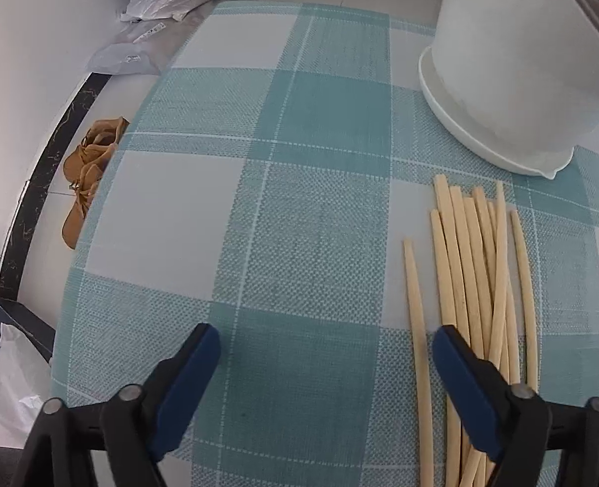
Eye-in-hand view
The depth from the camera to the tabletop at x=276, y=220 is 13.6 cm.
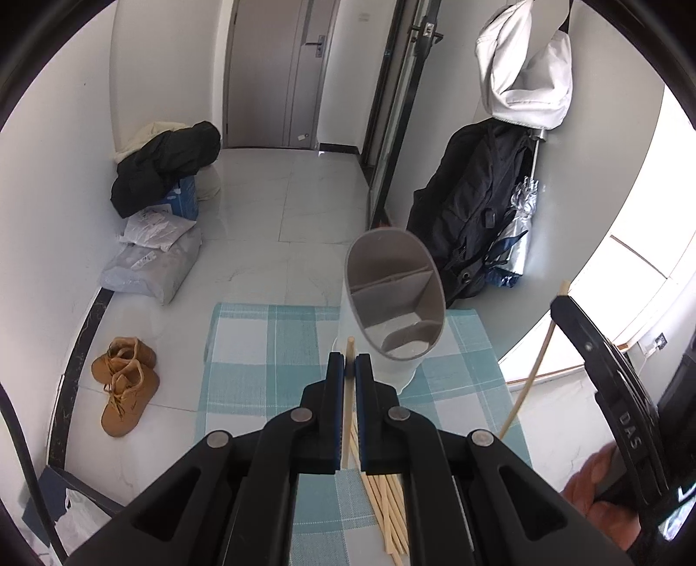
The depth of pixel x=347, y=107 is 186.7 cm.
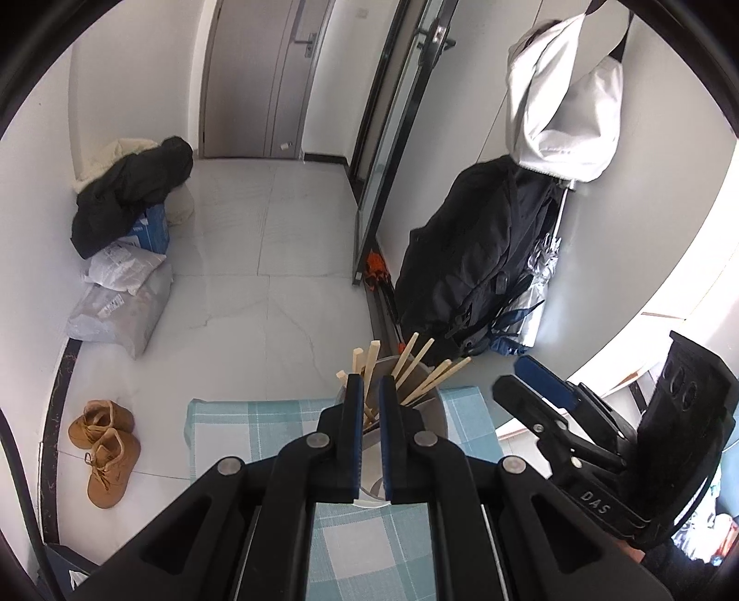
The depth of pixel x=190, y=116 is 141.8 cm.
